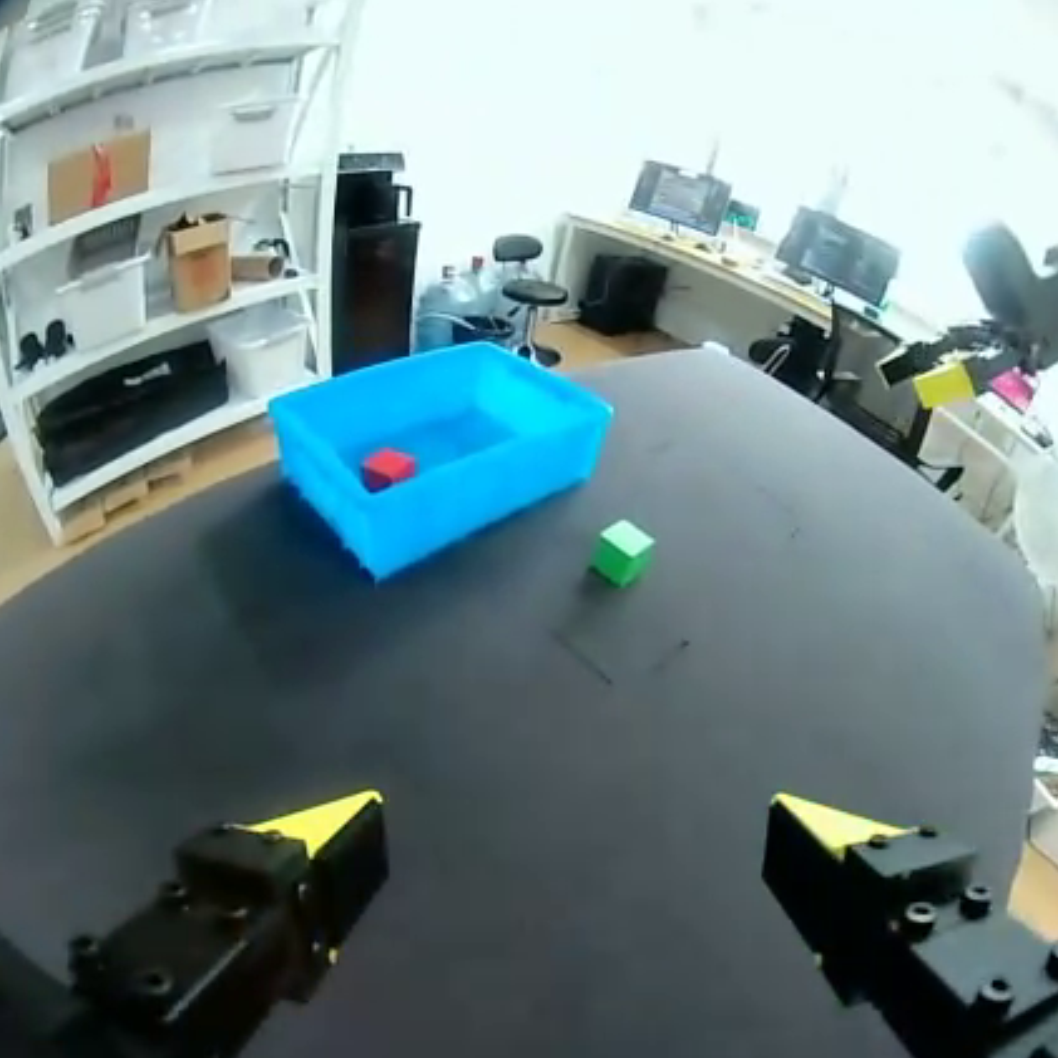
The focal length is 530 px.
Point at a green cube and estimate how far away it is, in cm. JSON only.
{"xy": [627, 546], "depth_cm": 36.1}
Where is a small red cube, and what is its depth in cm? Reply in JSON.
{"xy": [385, 466], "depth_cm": 36.0}
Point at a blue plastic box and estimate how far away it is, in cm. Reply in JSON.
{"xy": [513, 446], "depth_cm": 34.5}
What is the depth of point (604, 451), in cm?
49.5
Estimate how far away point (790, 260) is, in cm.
210.8
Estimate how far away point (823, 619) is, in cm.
39.8
